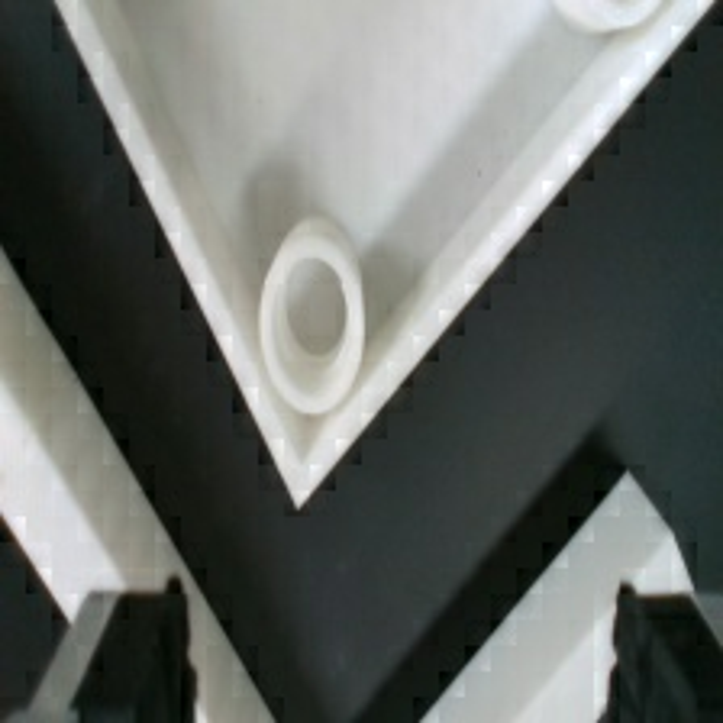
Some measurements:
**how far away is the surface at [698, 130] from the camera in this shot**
18 cm

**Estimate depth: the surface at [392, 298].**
18 cm

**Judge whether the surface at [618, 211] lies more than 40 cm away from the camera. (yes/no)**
No

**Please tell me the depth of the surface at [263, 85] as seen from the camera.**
17 cm

